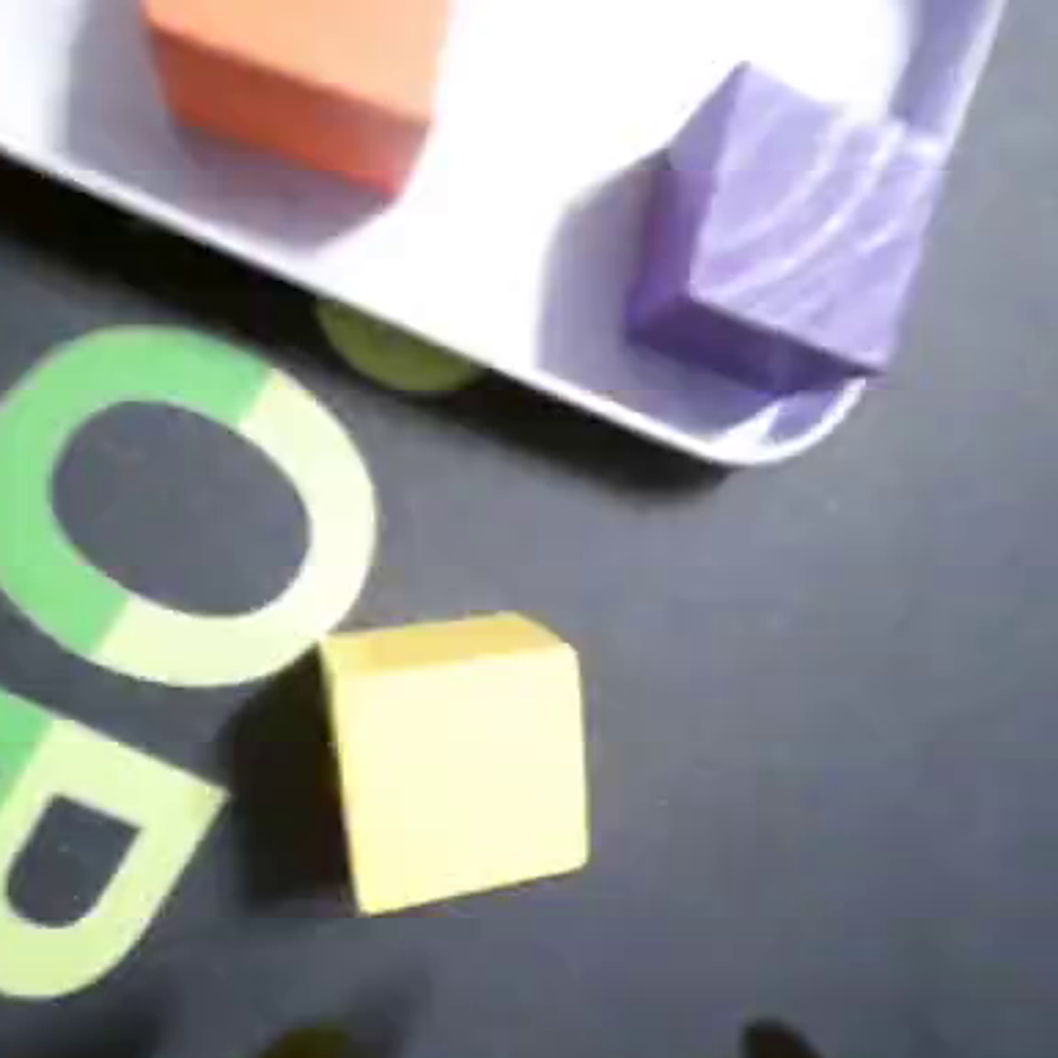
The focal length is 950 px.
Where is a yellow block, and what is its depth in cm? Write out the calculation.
Position in the image: (454, 715)
Edges: (341, 776), (584, 744)
Apparent size = √((584 - 341)² + (776 - 744)²) = 245 px
Real size ≈ 2.7 cm
Depth = focal length · real size / apparent size = 950 · 2.7 / 245 = 10.5 cm
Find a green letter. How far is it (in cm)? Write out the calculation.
Position in the image: (138, 638)
Edges: (110, 666), (236, 352)
Apparent size = √((236 - 110)² + (666 - 352)²) = 338 px
Real size ≈ 4.0 cm
Depth = focal length · real size / apparent size = 950 · 4.0 / 338 = 11.2 cm
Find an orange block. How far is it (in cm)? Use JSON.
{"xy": [322, 78], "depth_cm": 9.0}
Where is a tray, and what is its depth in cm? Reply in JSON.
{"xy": [504, 254], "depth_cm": 11.6}
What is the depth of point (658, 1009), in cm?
14.9
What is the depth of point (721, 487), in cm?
13.0
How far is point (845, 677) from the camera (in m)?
0.143
